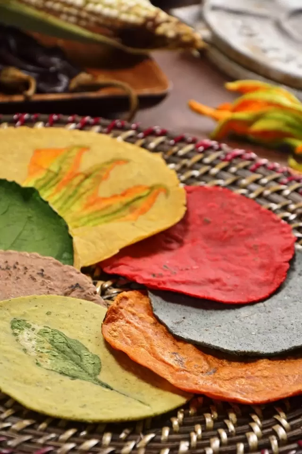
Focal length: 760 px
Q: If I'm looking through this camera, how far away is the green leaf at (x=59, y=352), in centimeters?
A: around 40.6 centimeters
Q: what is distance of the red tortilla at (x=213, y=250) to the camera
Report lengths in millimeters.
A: around 489 millimeters
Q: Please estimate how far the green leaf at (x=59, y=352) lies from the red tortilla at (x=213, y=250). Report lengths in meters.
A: around 0.133 meters
